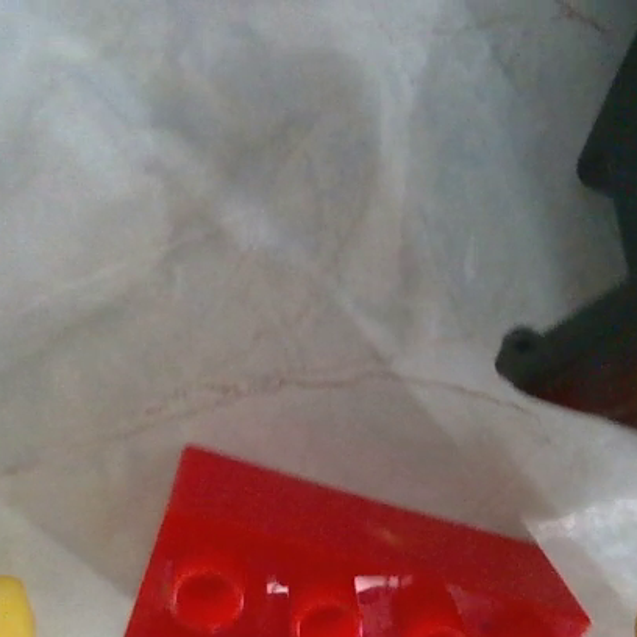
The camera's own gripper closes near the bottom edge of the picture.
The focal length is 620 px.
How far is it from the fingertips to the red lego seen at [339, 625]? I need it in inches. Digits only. 0.5
